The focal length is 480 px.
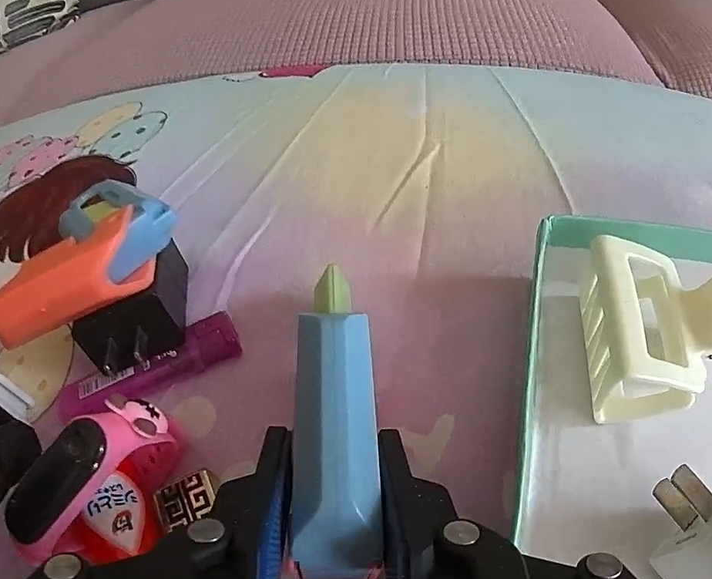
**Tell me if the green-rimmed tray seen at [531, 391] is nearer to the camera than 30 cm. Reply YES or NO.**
YES

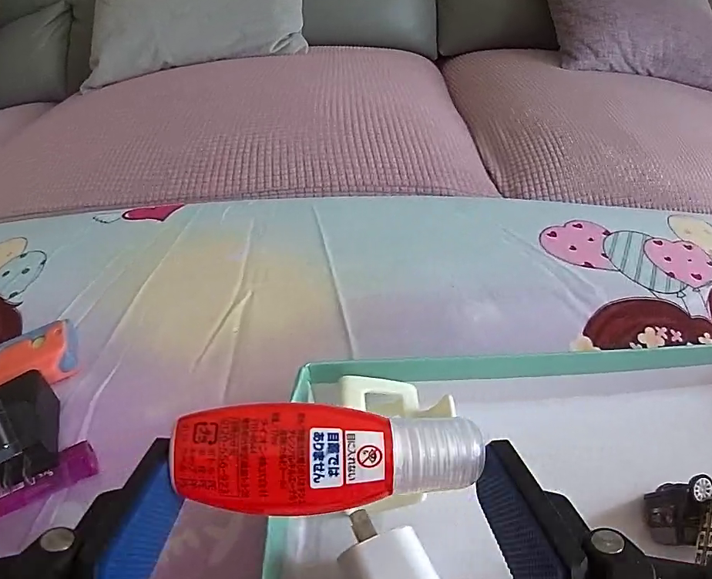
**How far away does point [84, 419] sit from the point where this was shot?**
roughly 21.7 cm

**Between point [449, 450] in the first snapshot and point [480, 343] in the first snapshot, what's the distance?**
roughly 3.9 cm

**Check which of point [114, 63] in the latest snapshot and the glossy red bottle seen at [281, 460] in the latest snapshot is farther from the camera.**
point [114, 63] in the latest snapshot

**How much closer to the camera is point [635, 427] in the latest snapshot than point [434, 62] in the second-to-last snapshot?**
13.2 cm

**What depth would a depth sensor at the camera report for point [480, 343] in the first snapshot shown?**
roughly 15.7 cm

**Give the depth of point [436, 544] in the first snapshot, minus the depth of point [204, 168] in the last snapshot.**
-35.5 cm

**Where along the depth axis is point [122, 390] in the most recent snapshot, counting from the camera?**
roughly 23.0 cm

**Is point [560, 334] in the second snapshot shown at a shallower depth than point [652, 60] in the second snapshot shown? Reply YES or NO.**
YES

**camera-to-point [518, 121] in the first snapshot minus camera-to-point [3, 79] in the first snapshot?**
roughly -39.1 cm

